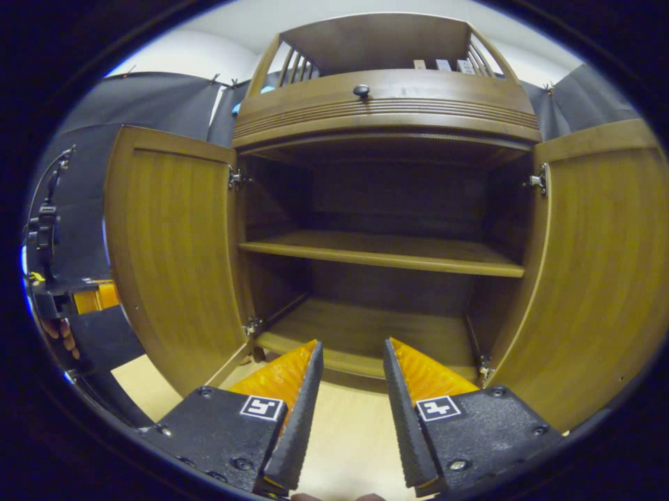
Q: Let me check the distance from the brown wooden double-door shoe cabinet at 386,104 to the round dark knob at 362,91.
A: 42 mm
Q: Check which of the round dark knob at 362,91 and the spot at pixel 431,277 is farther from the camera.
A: the spot at pixel 431,277
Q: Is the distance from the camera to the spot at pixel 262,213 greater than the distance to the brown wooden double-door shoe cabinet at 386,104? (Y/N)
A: Y
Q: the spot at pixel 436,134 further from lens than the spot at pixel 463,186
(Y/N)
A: N
